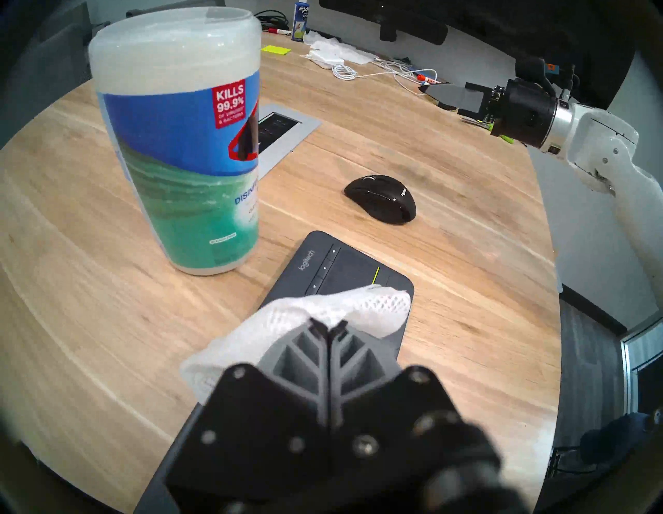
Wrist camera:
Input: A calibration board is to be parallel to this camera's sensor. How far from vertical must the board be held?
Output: 54 degrees
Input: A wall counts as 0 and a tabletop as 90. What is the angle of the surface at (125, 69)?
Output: 10 degrees
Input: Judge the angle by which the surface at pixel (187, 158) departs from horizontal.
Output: 90 degrees
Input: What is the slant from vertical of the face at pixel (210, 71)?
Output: 5 degrees
